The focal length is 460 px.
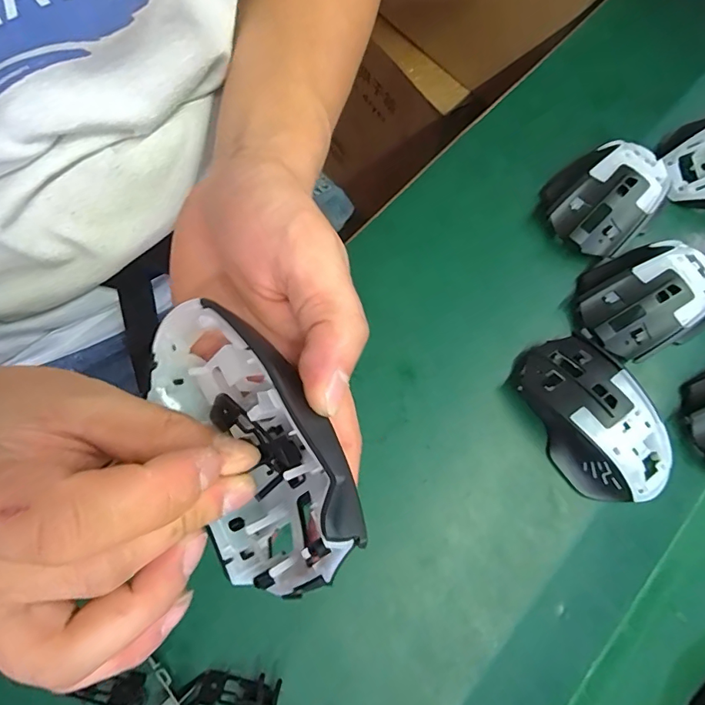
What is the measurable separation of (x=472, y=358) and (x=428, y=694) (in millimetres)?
210

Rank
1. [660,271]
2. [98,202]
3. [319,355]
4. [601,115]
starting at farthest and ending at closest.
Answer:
[601,115], [660,271], [98,202], [319,355]

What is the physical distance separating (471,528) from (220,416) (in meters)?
0.19

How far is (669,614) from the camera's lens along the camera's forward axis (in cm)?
29.5

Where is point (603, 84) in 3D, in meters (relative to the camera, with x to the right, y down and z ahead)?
(0.218, -0.233, 0.404)

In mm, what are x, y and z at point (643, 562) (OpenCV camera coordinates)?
(185, 134, 295)

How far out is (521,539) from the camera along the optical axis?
29.7cm

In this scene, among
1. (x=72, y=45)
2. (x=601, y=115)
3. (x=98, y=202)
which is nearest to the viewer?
(x=72, y=45)

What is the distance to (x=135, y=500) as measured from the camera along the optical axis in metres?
0.13

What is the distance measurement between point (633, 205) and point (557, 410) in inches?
6.50

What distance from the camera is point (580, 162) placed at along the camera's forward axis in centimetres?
36.5

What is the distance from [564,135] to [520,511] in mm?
302

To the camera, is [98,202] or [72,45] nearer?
[72,45]

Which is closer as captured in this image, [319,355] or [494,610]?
[319,355]

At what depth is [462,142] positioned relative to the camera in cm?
37.8

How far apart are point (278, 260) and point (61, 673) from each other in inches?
5.69

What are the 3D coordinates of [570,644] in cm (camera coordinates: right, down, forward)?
(13.2, 17.7, 28.1)

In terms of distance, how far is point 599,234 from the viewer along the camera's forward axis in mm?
338

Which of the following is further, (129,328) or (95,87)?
(129,328)

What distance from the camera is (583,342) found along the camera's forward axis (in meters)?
0.32

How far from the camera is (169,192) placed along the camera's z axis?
29.9 centimetres

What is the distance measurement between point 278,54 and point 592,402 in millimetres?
275

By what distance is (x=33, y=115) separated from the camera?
0.745 ft
